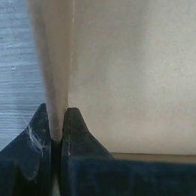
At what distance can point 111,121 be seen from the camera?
194 millimetres

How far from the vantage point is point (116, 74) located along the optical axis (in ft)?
0.570

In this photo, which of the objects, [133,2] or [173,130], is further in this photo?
[173,130]

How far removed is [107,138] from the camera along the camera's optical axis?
0.663 feet

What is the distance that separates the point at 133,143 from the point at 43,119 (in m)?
0.097

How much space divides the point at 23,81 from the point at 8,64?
0.045 feet

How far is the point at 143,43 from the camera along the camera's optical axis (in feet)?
0.532

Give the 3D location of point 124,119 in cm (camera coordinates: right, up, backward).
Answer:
(1.6, -1.4, -19.3)

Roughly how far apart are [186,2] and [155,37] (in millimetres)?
23

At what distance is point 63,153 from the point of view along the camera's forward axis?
0.089 m

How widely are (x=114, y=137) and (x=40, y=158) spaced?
122 mm

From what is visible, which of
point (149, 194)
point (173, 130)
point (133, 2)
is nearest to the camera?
point (149, 194)

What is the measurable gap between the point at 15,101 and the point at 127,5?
8.9 centimetres

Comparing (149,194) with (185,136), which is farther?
(185,136)

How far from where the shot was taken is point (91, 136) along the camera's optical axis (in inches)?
4.12

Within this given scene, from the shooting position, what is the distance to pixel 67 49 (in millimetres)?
163

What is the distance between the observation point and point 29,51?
0.538 ft

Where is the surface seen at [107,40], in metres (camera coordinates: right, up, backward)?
(0.005, 0.031, -0.161)

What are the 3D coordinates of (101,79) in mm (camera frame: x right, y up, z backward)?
(2, 11, -176)

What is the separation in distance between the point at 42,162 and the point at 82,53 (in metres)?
0.096

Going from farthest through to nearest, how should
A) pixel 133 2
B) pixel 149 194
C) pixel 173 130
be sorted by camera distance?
pixel 173 130, pixel 133 2, pixel 149 194

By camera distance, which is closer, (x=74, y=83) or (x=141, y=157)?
(x=74, y=83)

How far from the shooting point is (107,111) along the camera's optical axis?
0.189 meters
